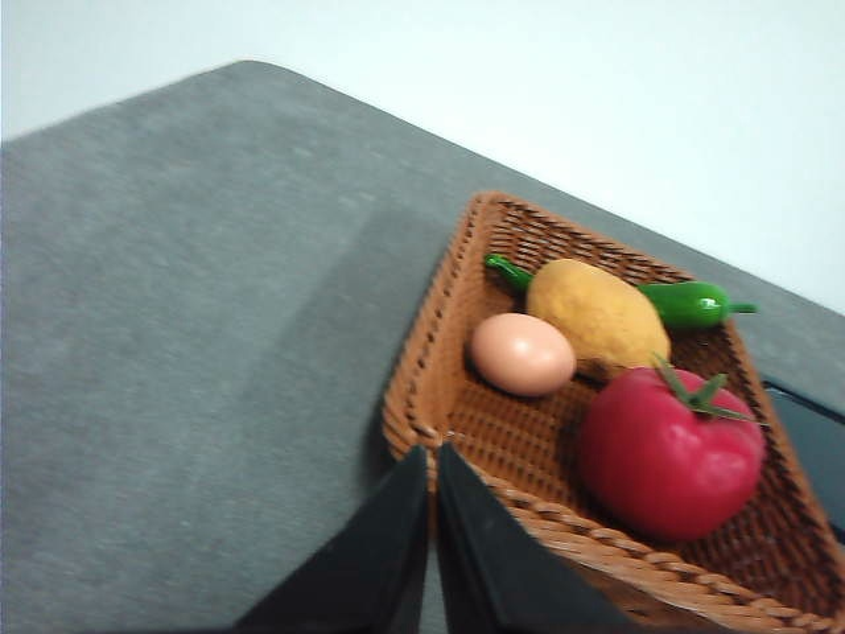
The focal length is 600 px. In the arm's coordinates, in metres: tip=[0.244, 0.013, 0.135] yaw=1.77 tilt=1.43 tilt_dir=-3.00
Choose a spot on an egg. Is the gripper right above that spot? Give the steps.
Egg: pixel (522, 353)
Spot straight below the gripper: below the image
Error right in the image ≈ 0.073 m
Error up in the image ≈ 0.169 m
Image right, in the arm's axes = (cos(yaw), sin(yaw)) = (cos(1.77), sin(1.77)) = (-0.198, 0.980)
Image up, in the arm's axes = (-sin(yaw), cos(yaw)) = (-0.980, -0.198)
Move = error right × image right + error up × image up = 0.073 × (-0.198, 0.980) + 0.169 × (-0.980, -0.198) = (-0.180, 0.038) m
Target = tip + move = (0.244, 0.013) + (-0.180, 0.038) = (0.064, 0.051) m
Length of the move = √((-0.180)² + 0.038²) = 0.184 m
Lined up (within 0.02 m)? 0.184 ≥ 0.02, so no
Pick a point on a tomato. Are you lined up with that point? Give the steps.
Tomato: pixel (668, 452)
Spot straight below the gripper: below the image
Error right in the image ≈ 0.119 m
Error up in the image ≈ 0.094 m
Image right, in the arm's axes = (cos(yaw), sin(yaw)) = (cos(1.77), sin(1.77)) = (-0.198, 0.980)
Image up, in the arm's axes = (-sin(yaw), cos(yaw)) = (-0.980, -0.198)
Move = error right × image right + error up × image up = 0.119 × (-0.198, 0.980) + 0.094 × (-0.980, -0.198) = (-0.116, 0.098) m
Target = tip + move = (0.244, 0.013) + (-0.116, 0.098) = (0.128, 0.111) m
Length of the move = √((-0.116)² + 0.098²) = 0.152 m
Lined up (within 0.02 m)? 0.152 ≥ 0.02, so no
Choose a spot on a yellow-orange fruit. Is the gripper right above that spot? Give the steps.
Yellow-orange fruit: pixel (598, 317)
Spot straight below the gripper: below the image
Error right in the image ≈ 0.117 m
Error up in the image ≈ 0.205 m
Image right, in the arm's axes = (cos(yaw), sin(yaw)) = (cos(1.77), sin(1.77)) = (-0.198, 0.980)
Image up, in the arm's axes = (-sin(yaw), cos(yaw)) = (-0.980, -0.198)
Move = error right × image right + error up × image up = 0.117 × (-0.198, 0.980) + 0.205 × (-0.980, -0.198) = (-0.224, 0.074) m
Target = tip + move = (0.244, 0.013) + (-0.224, 0.074) = (0.020, 0.087) m
Length of the move = √((-0.224)² + 0.074²) = 0.236 m
Lined up (within 0.02 m)? 0.236 ≥ 0.02, so no
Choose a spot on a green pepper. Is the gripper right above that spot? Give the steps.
Green pepper: pixel (685, 305)
Spot straight below the gripper: below the image
Error right in the image ≈ 0.190 m
Error up in the image ≈ 0.253 m
Image right, in the arm's axes = (cos(yaw), sin(yaw)) = (cos(1.77), sin(1.77)) = (-0.198, 0.980)
Image up, in the arm's axes = (-sin(yaw), cos(yaw)) = (-0.980, -0.198)
Move = error right × image right + error up × image up = 0.190 × (-0.198, 0.980) + 0.253 × (-0.980, -0.198) = (-0.286, 0.136) m
Target = tip + move = (0.244, 0.013) + (-0.286, 0.136) = (-0.042, 0.149) m
Length of the move = √((-0.286)² + 0.136²) = 0.317 m
Lined up (within 0.02 m)? 0.317 ≥ 0.02, so no
